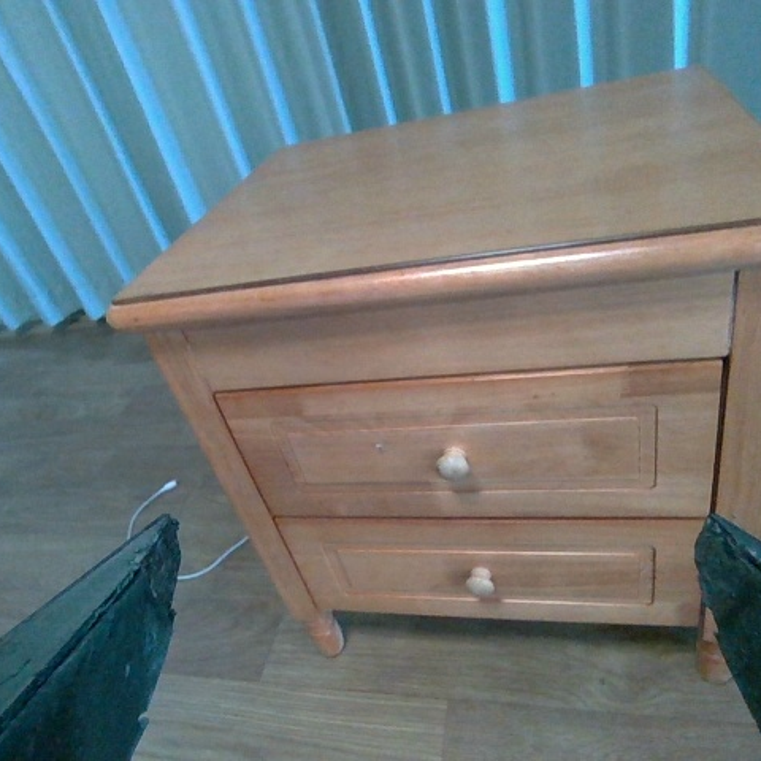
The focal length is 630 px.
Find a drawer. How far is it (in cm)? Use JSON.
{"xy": [601, 443], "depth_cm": 45.7}
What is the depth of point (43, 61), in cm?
133.8
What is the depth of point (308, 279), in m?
0.42
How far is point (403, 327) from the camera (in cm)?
43.2
